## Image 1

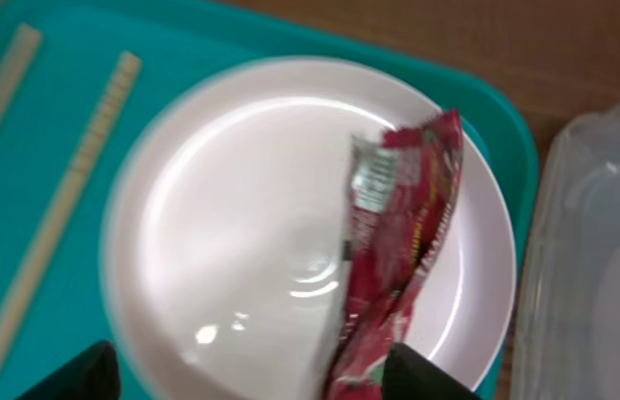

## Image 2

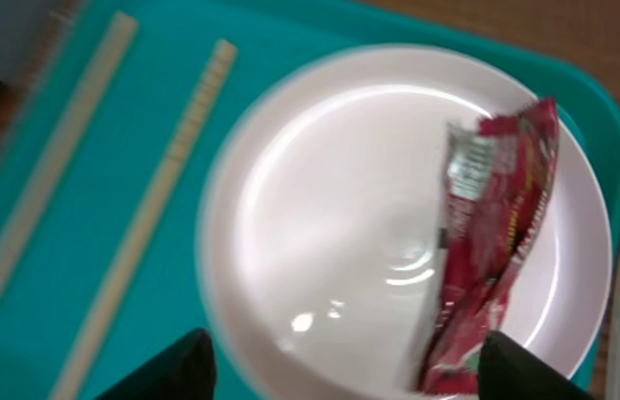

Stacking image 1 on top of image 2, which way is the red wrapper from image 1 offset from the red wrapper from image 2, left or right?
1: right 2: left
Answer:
2
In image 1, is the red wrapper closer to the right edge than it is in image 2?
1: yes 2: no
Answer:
2
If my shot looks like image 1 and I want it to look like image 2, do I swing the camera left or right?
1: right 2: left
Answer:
2
